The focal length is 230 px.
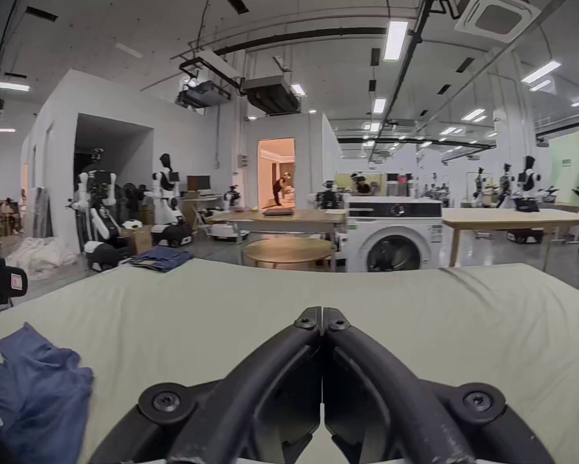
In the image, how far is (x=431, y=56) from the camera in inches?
178.52

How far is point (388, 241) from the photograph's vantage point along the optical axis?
49.98 inches

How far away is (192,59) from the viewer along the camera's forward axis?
3482 mm

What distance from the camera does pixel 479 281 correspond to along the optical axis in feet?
2.046

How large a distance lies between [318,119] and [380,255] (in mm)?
5600

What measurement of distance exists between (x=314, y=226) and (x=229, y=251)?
7.106 feet

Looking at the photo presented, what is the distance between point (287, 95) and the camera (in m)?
4.924

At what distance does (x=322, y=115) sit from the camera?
578.7 cm

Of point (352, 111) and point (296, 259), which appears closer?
point (296, 259)

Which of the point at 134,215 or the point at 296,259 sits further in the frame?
the point at 134,215

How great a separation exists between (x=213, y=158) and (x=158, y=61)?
361.3 centimetres

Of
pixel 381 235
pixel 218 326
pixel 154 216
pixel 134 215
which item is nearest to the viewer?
pixel 218 326

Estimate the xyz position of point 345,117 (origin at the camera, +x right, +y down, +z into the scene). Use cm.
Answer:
(220.0, -467.6, 819.6)

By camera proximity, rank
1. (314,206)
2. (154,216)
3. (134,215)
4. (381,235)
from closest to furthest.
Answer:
(381,235)
(314,206)
(134,215)
(154,216)

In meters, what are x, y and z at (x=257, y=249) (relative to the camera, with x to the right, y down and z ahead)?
(-0.274, 0.144, 1.886)

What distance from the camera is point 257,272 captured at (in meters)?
0.979

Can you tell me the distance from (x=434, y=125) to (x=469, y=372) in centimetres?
925.8

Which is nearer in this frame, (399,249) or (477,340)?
(477,340)

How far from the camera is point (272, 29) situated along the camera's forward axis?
4154 millimetres

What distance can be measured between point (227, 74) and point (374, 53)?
4.571 meters

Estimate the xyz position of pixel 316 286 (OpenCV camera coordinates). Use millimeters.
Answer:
(94, 201, 807)

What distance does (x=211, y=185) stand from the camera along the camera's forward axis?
610.8cm

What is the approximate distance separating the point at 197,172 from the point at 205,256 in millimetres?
3371
